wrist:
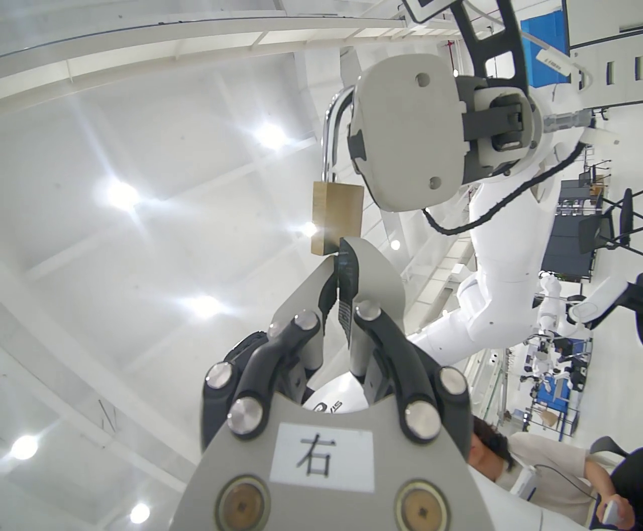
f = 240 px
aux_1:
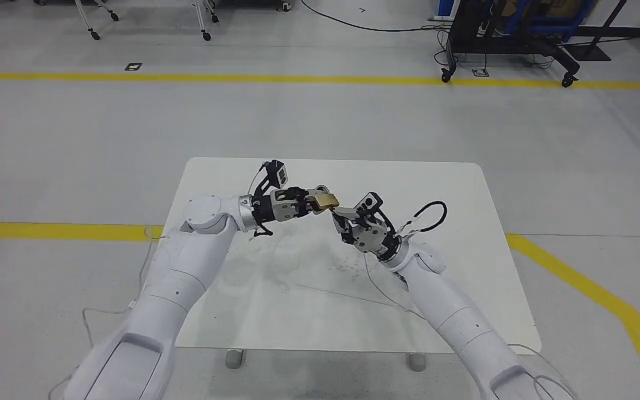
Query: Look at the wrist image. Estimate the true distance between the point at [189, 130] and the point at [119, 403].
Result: 3.34 metres
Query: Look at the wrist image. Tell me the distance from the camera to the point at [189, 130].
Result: 2.75 metres
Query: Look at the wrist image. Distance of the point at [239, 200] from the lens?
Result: 3.24 metres
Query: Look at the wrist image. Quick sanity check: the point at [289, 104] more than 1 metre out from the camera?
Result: yes
